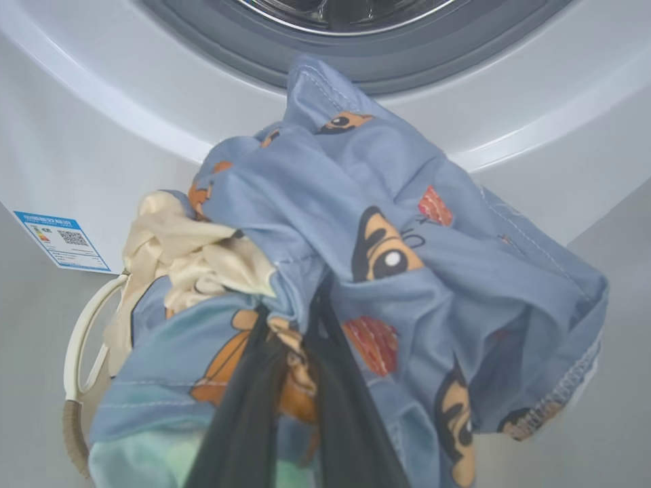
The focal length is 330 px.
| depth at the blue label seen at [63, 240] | 35 centimeters |
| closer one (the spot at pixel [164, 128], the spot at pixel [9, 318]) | the spot at pixel [164, 128] |
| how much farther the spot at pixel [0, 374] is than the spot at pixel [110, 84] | 12 centimeters |
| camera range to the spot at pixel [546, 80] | 22 centimeters |
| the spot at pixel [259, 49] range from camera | 22 centimeters |
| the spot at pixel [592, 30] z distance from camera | 20 centimeters |
